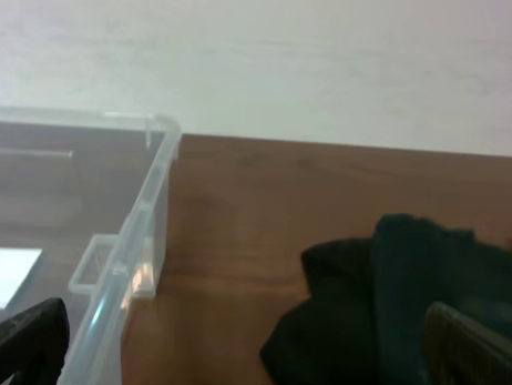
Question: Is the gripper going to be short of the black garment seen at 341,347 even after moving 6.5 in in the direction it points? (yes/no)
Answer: no

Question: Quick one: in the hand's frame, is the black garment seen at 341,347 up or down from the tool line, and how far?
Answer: 5.2 in down

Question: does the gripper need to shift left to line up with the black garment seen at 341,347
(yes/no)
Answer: no

